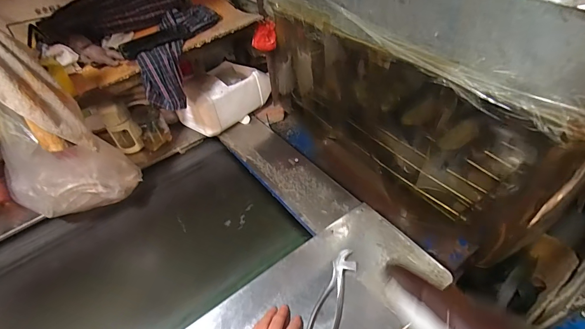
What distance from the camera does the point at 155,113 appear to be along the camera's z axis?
0.88 metres

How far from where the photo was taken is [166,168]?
2.908 ft

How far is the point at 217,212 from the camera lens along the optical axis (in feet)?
2.44

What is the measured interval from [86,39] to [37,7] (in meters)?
0.14

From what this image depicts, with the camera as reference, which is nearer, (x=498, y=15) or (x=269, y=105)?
(x=498, y=15)

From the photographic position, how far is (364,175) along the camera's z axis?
846 mm

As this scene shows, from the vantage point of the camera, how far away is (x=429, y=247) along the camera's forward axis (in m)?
0.69

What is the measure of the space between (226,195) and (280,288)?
292mm

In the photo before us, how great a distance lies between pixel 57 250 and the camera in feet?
2.38

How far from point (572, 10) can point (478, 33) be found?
105 mm

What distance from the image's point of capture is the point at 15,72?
1.644ft

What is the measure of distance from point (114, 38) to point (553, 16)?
2.799 feet

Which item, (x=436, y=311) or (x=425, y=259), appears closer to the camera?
(x=436, y=311)

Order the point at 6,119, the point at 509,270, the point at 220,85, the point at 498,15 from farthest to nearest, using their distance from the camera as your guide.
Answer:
the point at 509,270 → the point at 220,85 → the point at 6,119 → the point at 498,15

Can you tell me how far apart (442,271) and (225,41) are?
0.89 metres

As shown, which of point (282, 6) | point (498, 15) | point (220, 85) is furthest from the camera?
point (220, 85)

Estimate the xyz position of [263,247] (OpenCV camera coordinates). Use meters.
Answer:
(-0.060, 0.173, 0.660)

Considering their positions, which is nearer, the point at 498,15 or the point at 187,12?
the point at 498,15

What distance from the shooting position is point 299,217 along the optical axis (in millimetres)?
690

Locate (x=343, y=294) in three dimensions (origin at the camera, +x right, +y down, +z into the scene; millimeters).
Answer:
(90, 230, 560)

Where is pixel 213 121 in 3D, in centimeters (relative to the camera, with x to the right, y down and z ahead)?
(-22.0, -12.2, 88.9)

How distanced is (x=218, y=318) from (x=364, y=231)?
0.32m

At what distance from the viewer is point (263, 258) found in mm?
643
